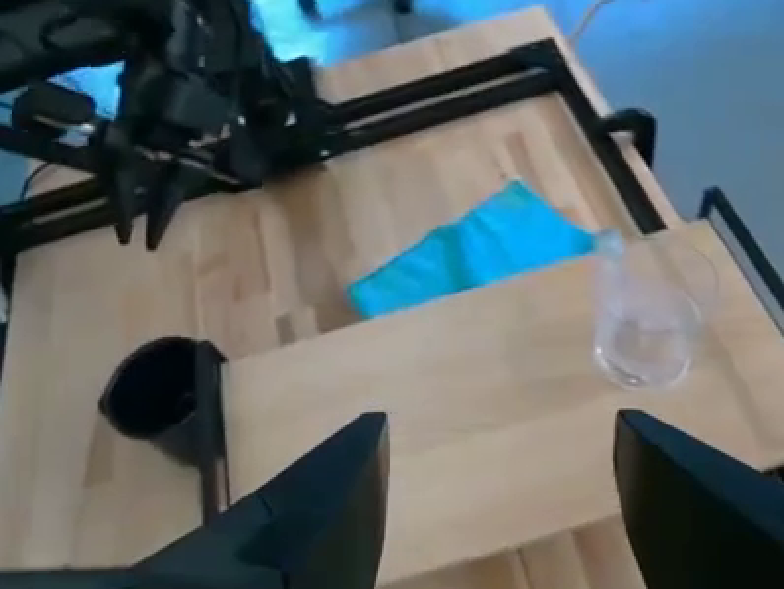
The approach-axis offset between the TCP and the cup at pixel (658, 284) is 365mm.
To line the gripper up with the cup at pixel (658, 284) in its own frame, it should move 146mm to the right and 83mm down.
